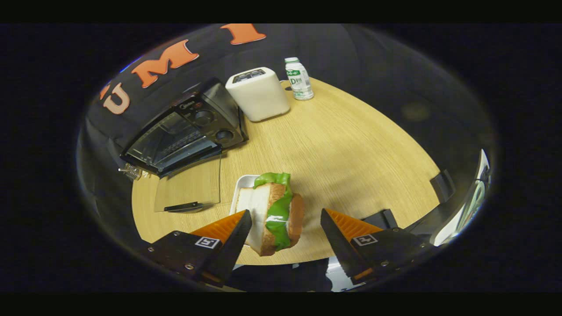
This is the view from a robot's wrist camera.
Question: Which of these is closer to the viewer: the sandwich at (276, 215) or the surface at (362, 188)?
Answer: The sandwich at (276, 215)

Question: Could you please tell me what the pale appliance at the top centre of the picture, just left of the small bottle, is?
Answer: A white toaster

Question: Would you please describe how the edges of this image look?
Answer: The view is a rounded fisheye shape, with dark, black areas around its edges.

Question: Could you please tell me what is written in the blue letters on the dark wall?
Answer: The letters on the wall are orange or red rather than blue, and they include U, M and I.

